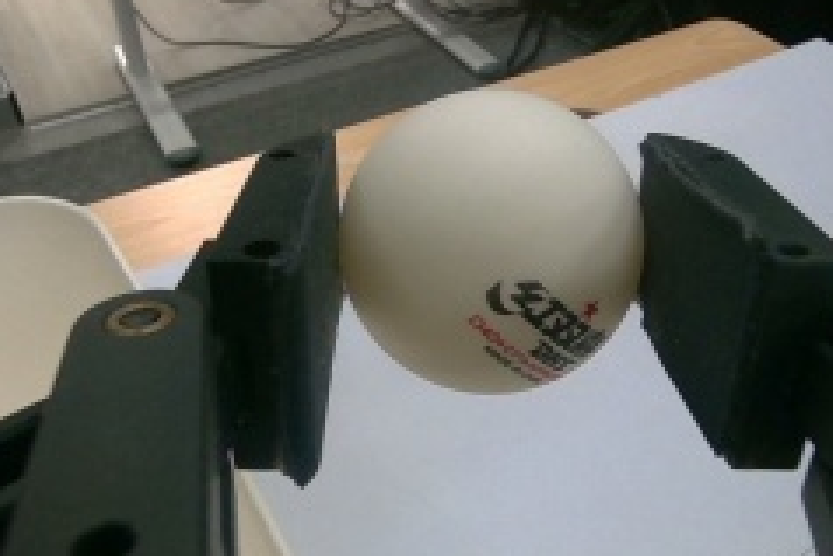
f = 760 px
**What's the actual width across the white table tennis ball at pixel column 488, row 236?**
About 4.5 centimeters

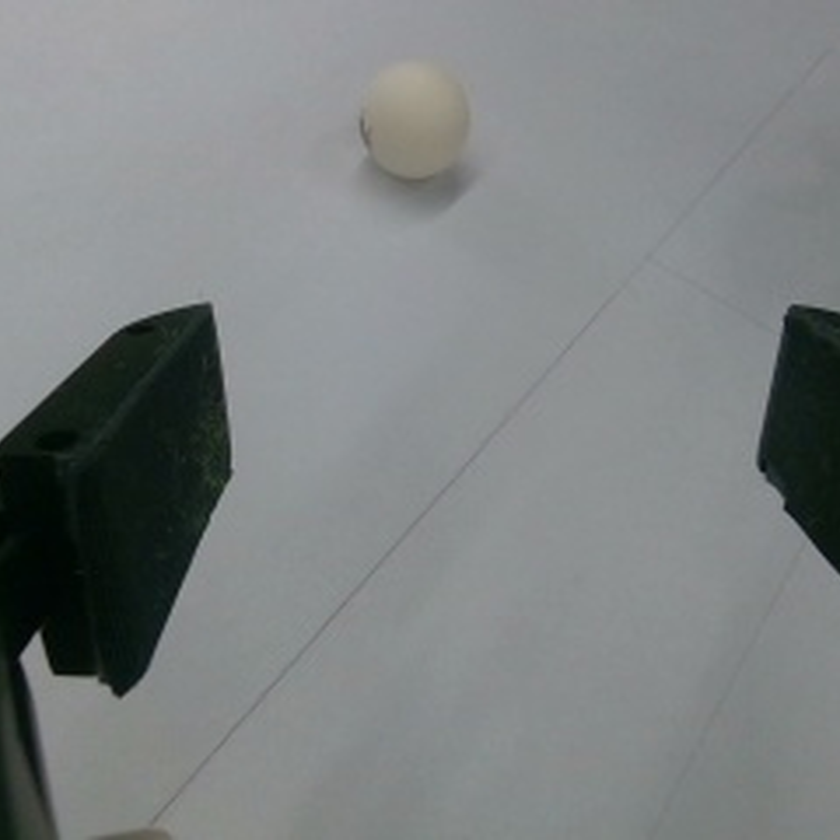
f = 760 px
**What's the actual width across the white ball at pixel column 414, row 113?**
About 3.6 centimeters

